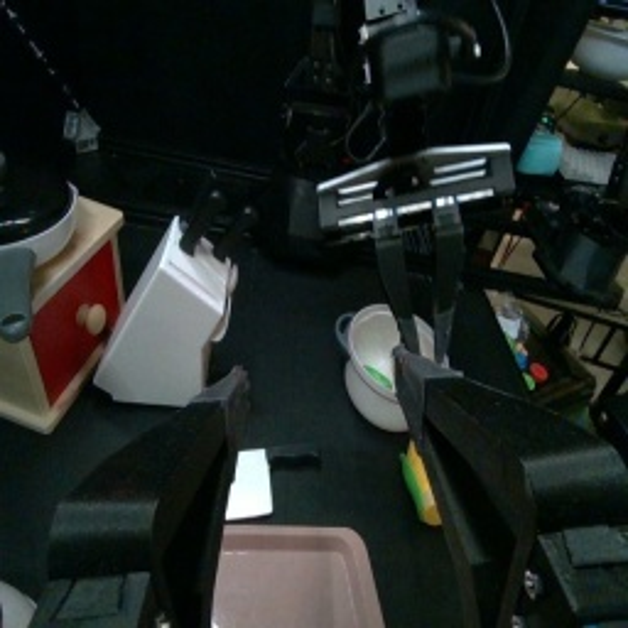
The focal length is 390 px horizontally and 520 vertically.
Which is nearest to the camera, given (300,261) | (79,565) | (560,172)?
(79,565)

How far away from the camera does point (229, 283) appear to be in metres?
0.412

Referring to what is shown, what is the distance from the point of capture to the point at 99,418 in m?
0.412

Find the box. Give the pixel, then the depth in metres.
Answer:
(60, 300), 0.366 metres

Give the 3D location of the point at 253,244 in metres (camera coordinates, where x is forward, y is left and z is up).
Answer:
(0.657, 0.105, 0.093)

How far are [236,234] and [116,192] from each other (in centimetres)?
40.3

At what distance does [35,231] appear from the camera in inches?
12.75

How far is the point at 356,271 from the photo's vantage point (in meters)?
0.667

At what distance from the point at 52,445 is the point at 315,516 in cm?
27.1

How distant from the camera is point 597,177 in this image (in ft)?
3.374

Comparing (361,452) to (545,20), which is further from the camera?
(545,20)

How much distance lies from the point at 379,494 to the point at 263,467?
12.7cm

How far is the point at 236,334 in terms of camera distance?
0.524m

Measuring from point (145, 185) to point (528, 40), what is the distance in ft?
2.631

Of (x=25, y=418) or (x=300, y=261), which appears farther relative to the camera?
(x=300, y=261)

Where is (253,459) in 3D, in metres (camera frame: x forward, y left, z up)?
(0.409, 0.065, -0.114)

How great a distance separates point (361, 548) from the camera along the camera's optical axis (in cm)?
36.5

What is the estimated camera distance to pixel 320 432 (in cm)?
45.3
